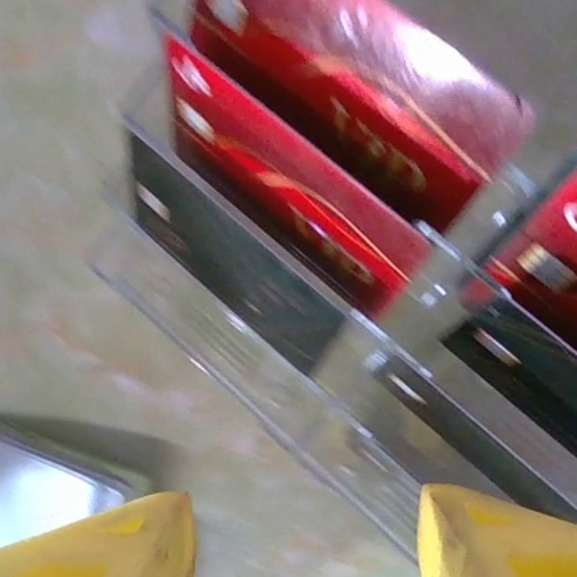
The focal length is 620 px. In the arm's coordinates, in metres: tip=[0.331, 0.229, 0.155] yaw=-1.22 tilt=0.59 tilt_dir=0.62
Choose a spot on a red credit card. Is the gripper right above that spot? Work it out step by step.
Red credit card: pixel (370, 84)
Spot straight below the gripper: (371, 424)
Error right in the picture ≈ 0.010 m
Error up in the picture ≈ 0.086 m
Picture right, in the arm's axes = (cos(yaw), sin(yaw)) = (cos(-1.22), sin(-1.22)) = (0.344, -0.939)
Picture up, in the arm's axes = (-sin(yaw), cos(yaw)) = (0.939, 0.344)
Move = error right · picture right + error up · picture up = 0.010 · (0.344, -0.939) + 0.086 · (0.939, 0.344) = (0.084, 0.020) m
Target = tip + move = (0.331, 0.229) + (0.084, 0.020) = (0.415, 0.249) m
Distance to move = √(0.084² + 0.020²) = 0.086 m
Lined up (within 0.02 m)? 0.086 ≥ 0.02, so no
